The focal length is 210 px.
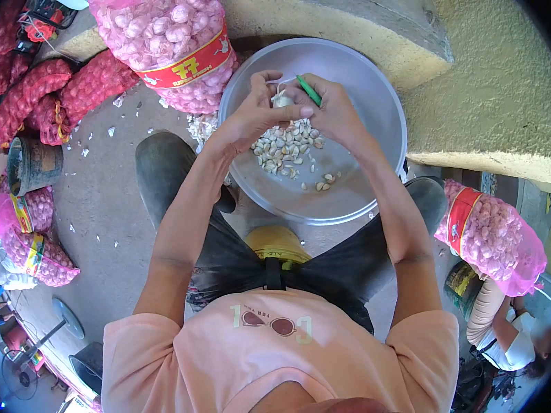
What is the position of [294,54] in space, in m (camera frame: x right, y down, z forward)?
(0.068, -0.487, 0.557)

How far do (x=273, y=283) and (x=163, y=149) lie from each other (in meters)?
0.29

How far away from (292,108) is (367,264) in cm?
30.7

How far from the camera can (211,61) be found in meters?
0.42

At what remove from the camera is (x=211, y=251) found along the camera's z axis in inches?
14.77

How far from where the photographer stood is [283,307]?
0.24 metres

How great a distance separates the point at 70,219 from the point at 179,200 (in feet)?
3.67

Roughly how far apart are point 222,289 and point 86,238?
972 mm

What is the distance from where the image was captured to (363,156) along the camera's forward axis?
0.26 metres

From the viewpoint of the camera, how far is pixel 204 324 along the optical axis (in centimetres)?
19.1

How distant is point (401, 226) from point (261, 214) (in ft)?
1.88

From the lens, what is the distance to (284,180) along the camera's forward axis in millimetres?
775

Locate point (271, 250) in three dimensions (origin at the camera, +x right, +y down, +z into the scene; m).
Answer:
(-0.008, 0.110, 0.524)

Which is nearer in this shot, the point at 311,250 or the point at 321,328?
the point at 321,328

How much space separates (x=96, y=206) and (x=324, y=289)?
3.421 ft

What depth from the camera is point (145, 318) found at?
18.1 centimetres

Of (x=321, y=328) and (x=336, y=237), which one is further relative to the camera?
(x=336, y=237)

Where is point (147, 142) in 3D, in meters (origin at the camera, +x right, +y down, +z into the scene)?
(-0.210, -0.108, 0.295)

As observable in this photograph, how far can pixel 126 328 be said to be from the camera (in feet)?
0.53

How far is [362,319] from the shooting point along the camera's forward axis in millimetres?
381
